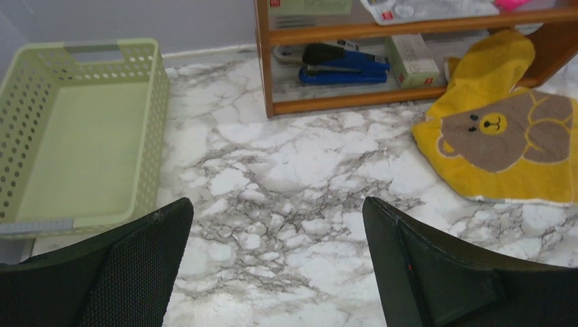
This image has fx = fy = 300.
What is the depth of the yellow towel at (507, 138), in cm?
45.2
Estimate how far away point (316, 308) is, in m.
0.367
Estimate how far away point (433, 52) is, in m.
0.565
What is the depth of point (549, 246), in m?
0.407
